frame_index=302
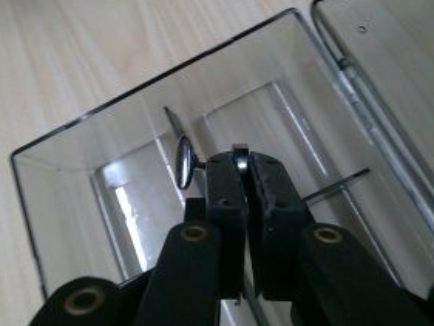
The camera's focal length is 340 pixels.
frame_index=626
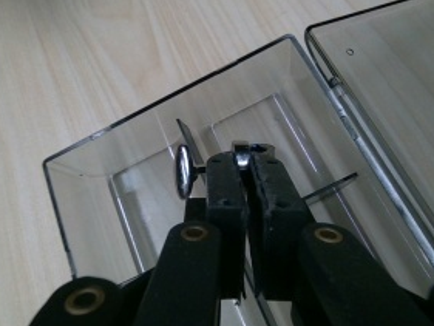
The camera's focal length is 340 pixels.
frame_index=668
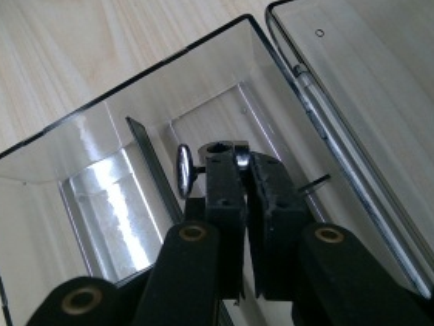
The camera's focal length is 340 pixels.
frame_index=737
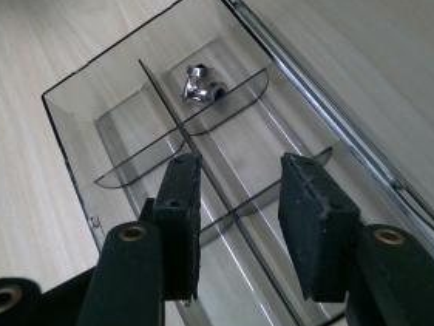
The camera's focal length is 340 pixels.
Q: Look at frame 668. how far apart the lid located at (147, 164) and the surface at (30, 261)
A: 6.2cm
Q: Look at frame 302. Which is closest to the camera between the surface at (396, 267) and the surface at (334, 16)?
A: The surface at (396, 267)
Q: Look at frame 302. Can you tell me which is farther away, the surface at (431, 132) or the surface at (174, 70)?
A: The surface at (431, 132)
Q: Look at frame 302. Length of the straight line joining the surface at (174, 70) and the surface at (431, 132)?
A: 11.2cm
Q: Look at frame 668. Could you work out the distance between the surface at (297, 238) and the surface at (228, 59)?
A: 8.9cm
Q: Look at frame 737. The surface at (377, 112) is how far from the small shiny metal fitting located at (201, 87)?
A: 10.6cm
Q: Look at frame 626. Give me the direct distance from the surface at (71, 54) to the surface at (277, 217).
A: 19.8cm
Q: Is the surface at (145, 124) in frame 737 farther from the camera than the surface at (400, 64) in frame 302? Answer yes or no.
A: Yes
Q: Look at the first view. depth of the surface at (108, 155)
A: 16.4cm
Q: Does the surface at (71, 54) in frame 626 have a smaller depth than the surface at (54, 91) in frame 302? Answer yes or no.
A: No
